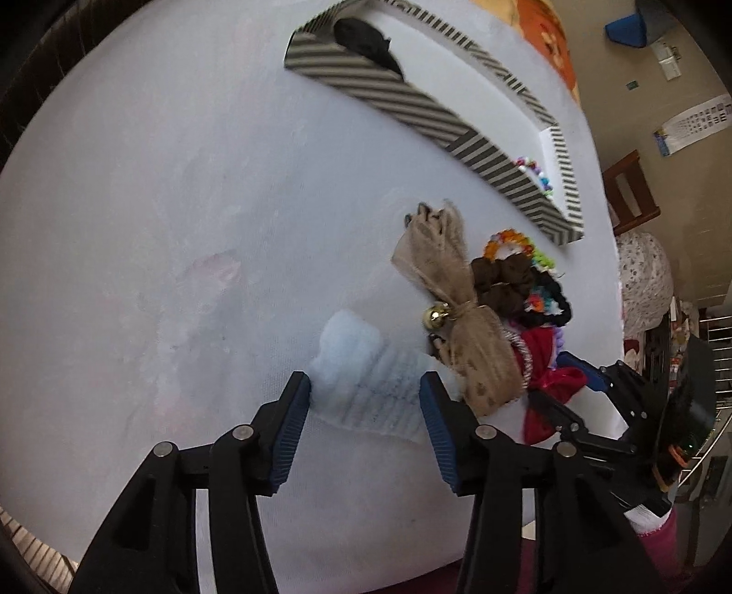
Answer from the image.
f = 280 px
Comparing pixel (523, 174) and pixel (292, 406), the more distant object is pixel (523, 174).
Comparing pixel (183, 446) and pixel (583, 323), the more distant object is pixel (583, 323).
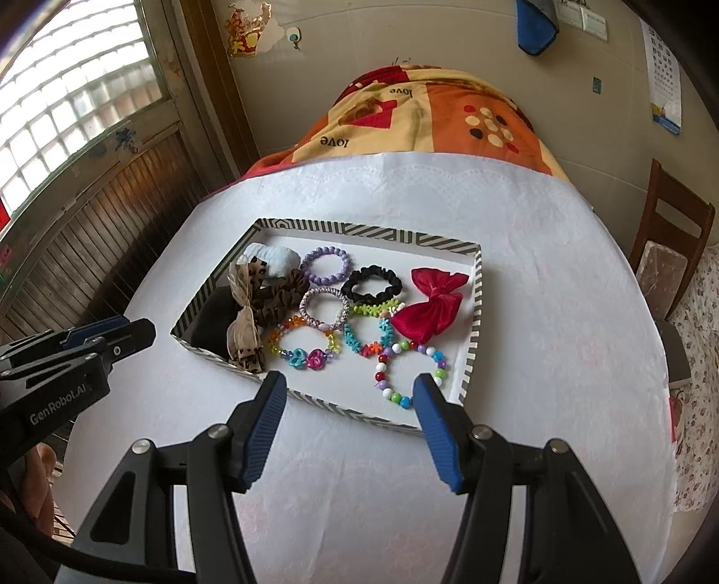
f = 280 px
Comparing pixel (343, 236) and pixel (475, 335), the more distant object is pixel (343, 236).
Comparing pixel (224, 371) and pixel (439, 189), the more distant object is pixel (439, 189).
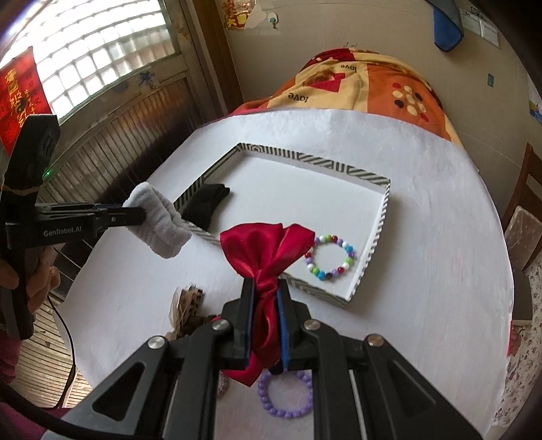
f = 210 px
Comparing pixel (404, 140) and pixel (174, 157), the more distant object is pixel (174, 157).
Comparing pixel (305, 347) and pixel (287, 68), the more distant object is pixel (287, 68).
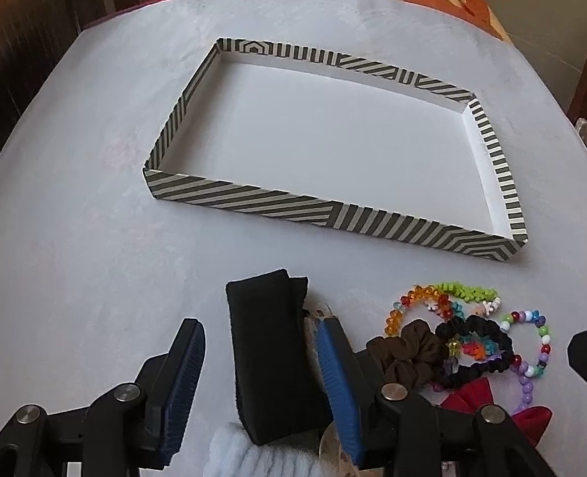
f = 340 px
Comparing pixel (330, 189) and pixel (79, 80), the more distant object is pixel (79, 80).
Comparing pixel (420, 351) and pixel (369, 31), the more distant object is pixel (369, 31).
